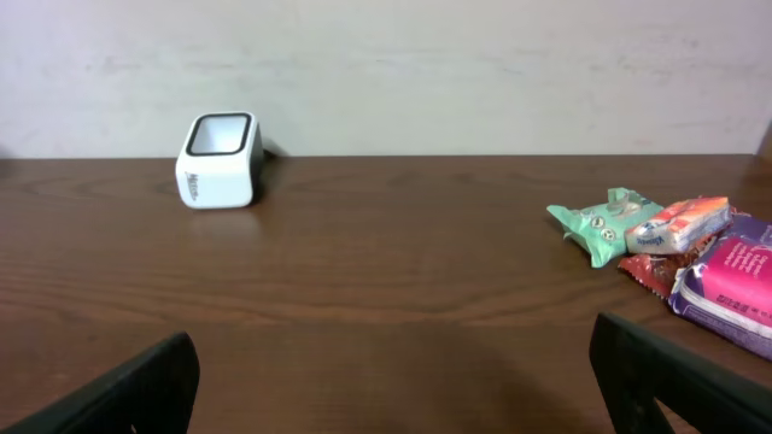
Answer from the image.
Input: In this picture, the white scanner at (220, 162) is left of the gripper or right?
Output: Left, as far as I can tell.
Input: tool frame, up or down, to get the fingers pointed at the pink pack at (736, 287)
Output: In the gripper's frame, pointing straight at the pink pack at (736, 287) requires the gripper to move down.
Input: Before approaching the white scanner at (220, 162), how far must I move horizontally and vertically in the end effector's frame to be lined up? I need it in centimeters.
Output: It's 18.8 cm to the left and 5.8 cm down.
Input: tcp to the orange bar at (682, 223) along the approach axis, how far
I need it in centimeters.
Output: Around 23.0 cm to go.
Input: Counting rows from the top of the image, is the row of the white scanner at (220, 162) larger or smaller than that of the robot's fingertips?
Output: The row number is smaller for the white scanner at (220, 162).
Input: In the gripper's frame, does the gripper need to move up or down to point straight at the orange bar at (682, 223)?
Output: In the tool frame, pointing straight at the orange bar at (682, 223) requires the gripper to move down.
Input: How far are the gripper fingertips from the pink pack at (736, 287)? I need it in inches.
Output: It's 12.6 in.
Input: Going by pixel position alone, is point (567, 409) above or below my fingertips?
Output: In the photo, point (567, 409) is below the fingertips.
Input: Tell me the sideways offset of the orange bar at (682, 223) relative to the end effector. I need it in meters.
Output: Roughly 0.256 m to the right.
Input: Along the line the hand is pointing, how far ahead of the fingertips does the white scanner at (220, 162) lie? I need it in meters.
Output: Something like 0.357 m.
